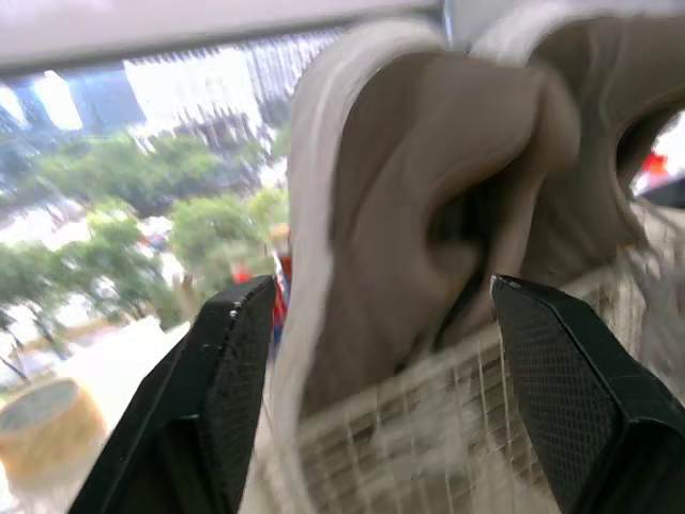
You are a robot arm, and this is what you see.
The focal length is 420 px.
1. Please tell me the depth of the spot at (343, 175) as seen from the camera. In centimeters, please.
16.7
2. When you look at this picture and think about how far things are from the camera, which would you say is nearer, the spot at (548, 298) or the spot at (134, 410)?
spot at (134, 410)
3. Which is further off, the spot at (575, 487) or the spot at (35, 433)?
spot at (35, 433)
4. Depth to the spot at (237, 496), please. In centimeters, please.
6.9
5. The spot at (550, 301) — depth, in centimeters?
7.9
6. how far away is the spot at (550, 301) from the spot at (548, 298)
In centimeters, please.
0.2
